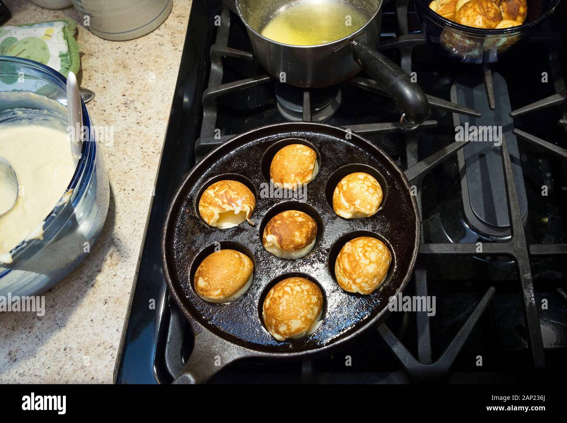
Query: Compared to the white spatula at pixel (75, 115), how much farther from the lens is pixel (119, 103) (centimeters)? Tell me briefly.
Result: Estimated 15.1 centimetres.
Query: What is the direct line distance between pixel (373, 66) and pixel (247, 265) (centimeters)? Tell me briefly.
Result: I'd say 21.7 centimetres.
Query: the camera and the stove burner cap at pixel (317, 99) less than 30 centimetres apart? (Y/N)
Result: N
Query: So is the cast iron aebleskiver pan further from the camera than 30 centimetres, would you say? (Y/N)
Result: Y
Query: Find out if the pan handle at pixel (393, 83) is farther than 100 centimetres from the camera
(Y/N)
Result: N
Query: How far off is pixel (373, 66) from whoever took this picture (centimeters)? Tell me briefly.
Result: The depth is 48.4 centimetres.
